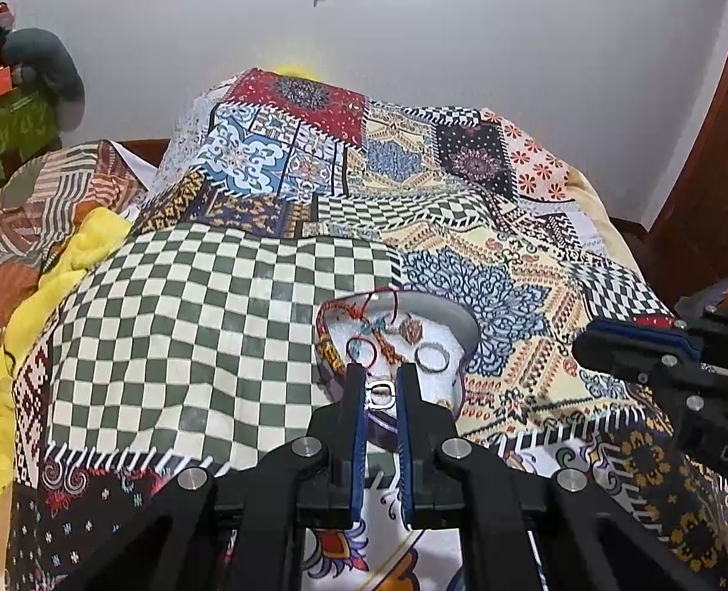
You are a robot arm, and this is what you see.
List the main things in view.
In view are a patchwork-patterned cover, a heart-shaped container holding bracelets and other small jewelry, a yellow cloth, a plain pale wall and dark gripper parts.
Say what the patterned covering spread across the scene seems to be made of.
It seems to be made of printed fabric.
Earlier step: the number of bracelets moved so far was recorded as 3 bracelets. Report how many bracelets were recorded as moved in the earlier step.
The earlier step recorded 3 bracelets as moved.
I'm checking: the bedspread at (x=238, y=315) further than 100 millimetres from the camera? True or false?
True
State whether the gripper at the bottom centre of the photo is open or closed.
The gripper looks nearly closed, with only a narrow gap between its fingers.
